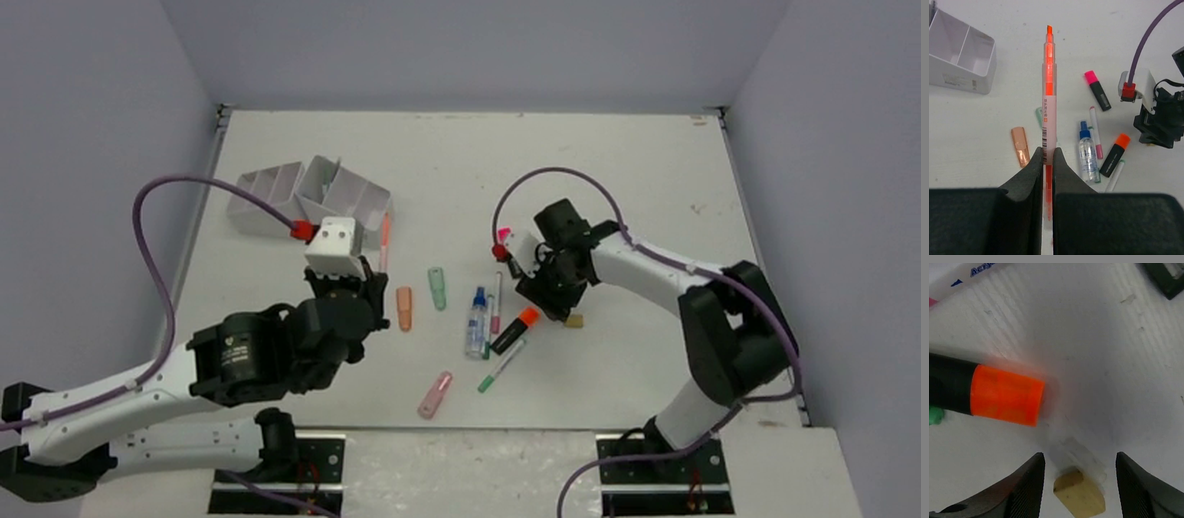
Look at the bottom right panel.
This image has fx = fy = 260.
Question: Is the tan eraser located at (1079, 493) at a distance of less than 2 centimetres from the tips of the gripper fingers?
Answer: No.

